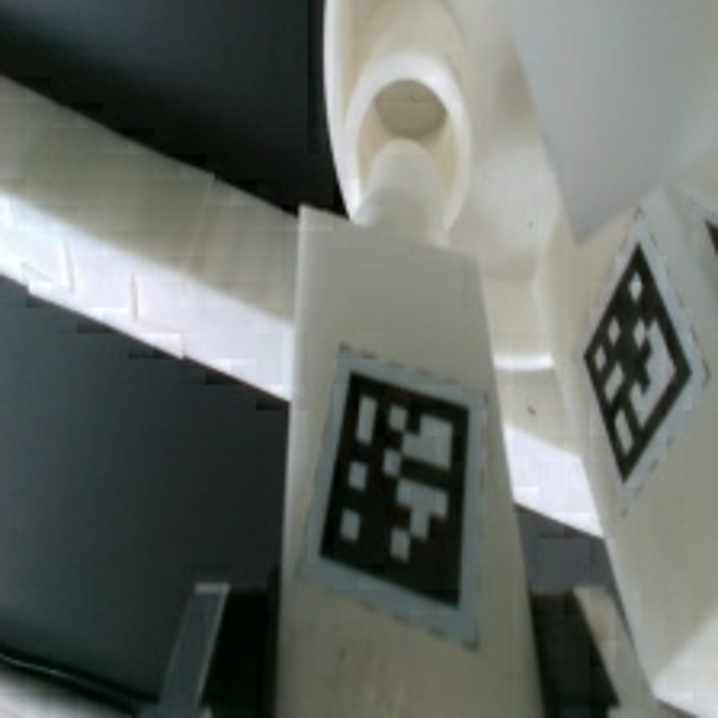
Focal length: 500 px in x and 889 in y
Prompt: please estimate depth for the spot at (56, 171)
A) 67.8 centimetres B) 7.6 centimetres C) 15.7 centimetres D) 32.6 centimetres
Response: C

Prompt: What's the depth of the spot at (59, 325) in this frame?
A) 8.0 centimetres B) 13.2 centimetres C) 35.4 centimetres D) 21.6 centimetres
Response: D

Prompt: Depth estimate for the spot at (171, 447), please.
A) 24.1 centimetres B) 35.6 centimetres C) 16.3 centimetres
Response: A

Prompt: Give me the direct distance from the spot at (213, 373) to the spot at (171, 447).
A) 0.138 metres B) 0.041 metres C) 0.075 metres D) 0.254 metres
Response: B

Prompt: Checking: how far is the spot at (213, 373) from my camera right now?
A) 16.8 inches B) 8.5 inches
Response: B

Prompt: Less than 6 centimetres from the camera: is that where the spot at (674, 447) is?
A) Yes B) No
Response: B

